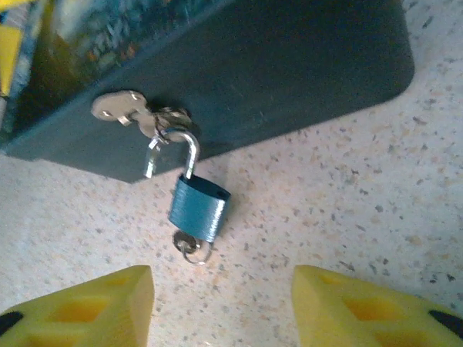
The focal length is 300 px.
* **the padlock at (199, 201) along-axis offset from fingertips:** 0.039 m
